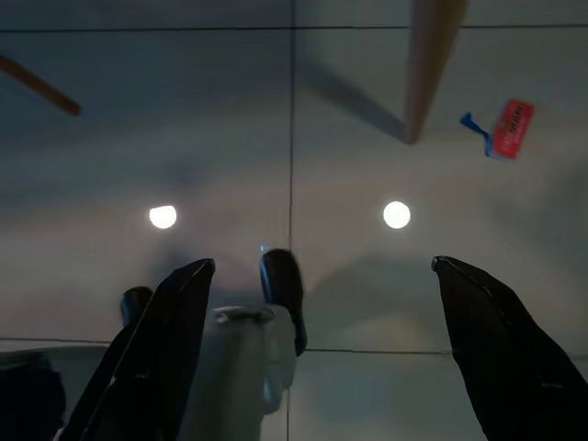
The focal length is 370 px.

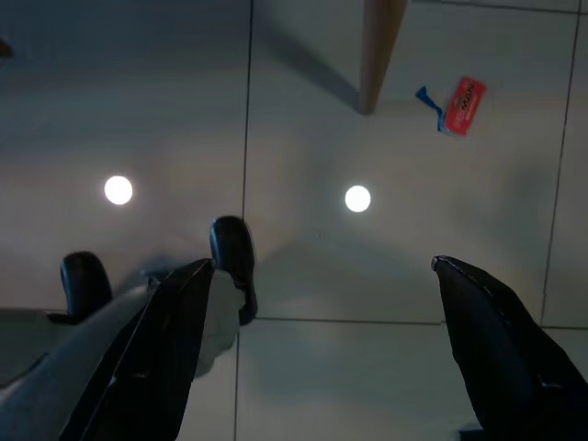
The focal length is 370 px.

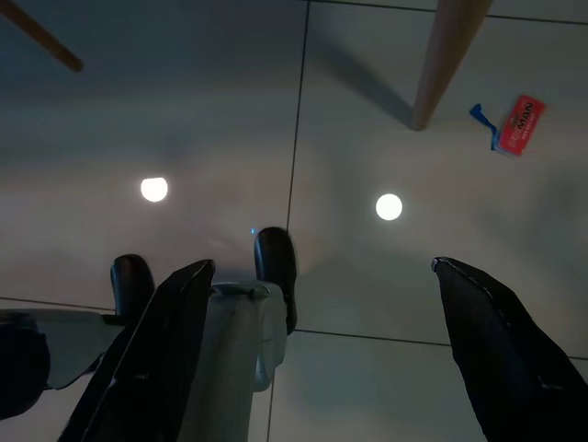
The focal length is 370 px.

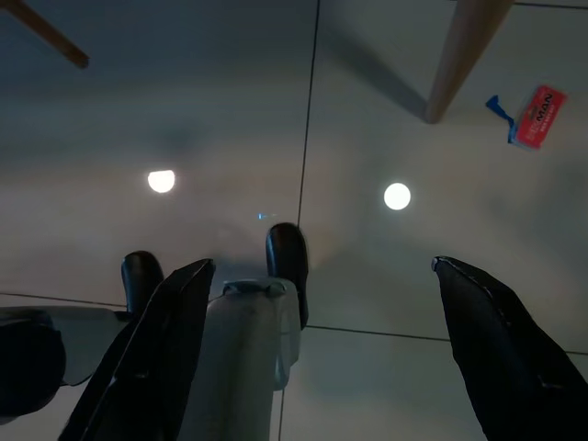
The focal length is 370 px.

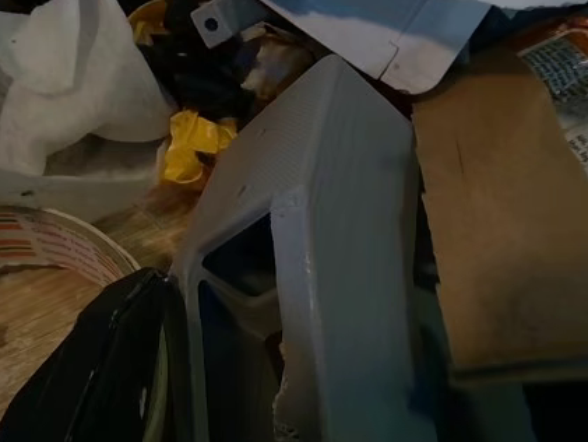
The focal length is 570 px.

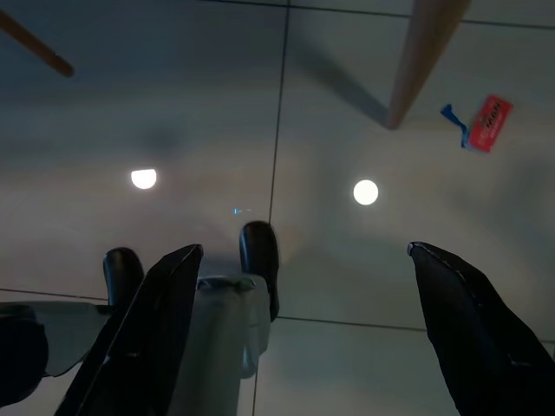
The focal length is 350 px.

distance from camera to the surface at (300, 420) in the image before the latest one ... 76 millimetres
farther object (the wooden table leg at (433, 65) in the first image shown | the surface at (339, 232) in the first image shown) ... The surface at (339, 232) in the first image shown
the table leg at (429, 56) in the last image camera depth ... 358 millimetres
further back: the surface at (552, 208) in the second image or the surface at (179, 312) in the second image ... The surface at (552, 208) in the second image
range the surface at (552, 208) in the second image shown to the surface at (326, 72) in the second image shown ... 482 millimetres
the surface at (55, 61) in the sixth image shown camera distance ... 607 millimetres
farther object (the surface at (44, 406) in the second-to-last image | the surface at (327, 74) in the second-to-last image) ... The surface at (327, 74) in the second-to-last image
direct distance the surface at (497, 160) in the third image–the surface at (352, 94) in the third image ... 275 millimetres
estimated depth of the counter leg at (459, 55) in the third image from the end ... 382 millimetres
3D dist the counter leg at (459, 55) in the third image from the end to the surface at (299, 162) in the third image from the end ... 320 millimetres
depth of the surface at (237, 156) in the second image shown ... 655 millimetres
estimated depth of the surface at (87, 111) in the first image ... 753 millimetres
